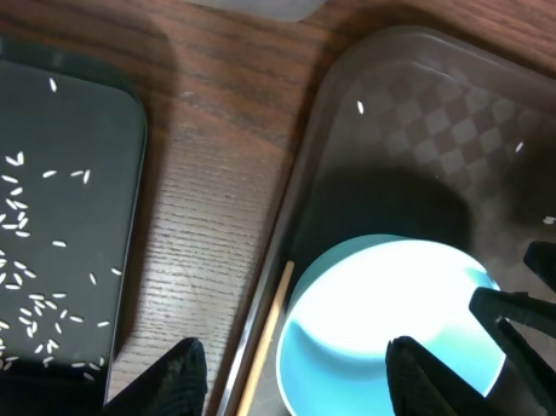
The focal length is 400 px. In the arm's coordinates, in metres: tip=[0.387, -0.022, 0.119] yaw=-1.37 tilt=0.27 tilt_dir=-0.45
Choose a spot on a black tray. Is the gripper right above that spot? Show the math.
Black tray: at (74, 127)
Spot straight below the gripper: (257, 224)
Gap right in the image ~ -0.086 m
Gap up in the image ~ 0.052 m
Image right, in the arm's axes = (cos(yaw), sin(yaw)) = (cos(-1.37), sin(-1.37)) = (0.199, -0.980)
Image up, in the arm's axes = (-sin(yaw), cos(yaw)) = (0.980, 0.199)
Move = gap right * image right + gap up * image up = -0.086 * (0.199, -0.980) + 0.052 * (0.980, 0.199) = (0.034, 0.095) m
Goal = tip + move = (0.387, -0.022) + (0.034, 0.095) = (0.421, 0.073) m
Length of the move = sqrt(0.034**2 + 0.095**2) = 0.101 m
Lined up (within 0.02 m)? 0.101 >= 0.02, so no
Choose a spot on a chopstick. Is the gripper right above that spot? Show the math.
Chopstick: at (263, 346)
Spot straight below the gripper: (257, 224)
Gap right in the image ~ 0.002 m
Gap up in the image ~ -0.075 m
Image right, in the arm's axes = (cos(yaw), sin(yaw)) = (cos(-1.37), sin(-1.37)) = (0.199, -0.980)
Image up, in the arm's axes = (-sin(yaw), cos(yaw)) = (0.980, 0.199)
Move = gap right * image right + gap up * image up = 0.002 * (0.199, -0.980) + (-0.075) * (0.980, 0.199) = (-0.073, -0.017) m
Goal = tip + move = (0.387, -0.022) + (-0.073, -0.017) = (0.314, -0.039) m
Length of the move = sqrt((-0.073)**2 + (-0.017)**2) = 0.075 m
Lined up (within 0.02 m)? 0.075 >= 0.02, so no
